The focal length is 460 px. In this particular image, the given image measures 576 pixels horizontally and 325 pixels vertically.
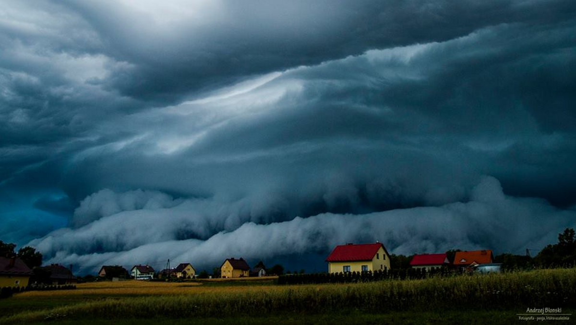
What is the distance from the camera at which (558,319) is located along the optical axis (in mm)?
18703

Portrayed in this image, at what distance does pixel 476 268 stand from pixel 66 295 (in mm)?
53061

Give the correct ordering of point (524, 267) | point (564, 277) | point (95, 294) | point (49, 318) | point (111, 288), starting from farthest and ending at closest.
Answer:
point (111, 288) → point (95, 294) → point (524, 267) → point (49, 318) → point (564, 277)

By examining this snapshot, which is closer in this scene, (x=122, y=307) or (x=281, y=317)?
(x=281, y=317)

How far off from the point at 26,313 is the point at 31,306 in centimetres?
1361

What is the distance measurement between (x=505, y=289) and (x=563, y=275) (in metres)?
2.88

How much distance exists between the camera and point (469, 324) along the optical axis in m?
19.3

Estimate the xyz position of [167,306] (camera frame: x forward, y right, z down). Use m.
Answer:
(29.72, -7.79, 9.28)

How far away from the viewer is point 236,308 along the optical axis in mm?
28375

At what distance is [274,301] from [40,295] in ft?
171

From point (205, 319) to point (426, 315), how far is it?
39.1ft

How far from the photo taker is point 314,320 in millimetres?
23484

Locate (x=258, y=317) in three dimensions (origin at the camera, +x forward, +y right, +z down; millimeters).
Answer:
(25812, -1682, 8681)

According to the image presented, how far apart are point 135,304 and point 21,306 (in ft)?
70.3

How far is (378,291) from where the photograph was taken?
2705 cm

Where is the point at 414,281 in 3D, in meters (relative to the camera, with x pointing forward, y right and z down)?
(27.25, 7.49, 7.06)

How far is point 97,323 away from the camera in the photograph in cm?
2656

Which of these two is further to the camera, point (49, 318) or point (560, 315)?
point (49, 318)

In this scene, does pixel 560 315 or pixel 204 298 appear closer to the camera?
pixel 560 315

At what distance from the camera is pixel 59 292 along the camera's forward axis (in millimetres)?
73125

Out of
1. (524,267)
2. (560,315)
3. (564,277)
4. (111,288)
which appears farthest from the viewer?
(111,288)

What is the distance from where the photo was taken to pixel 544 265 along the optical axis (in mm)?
49062

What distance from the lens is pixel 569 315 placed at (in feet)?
64.1
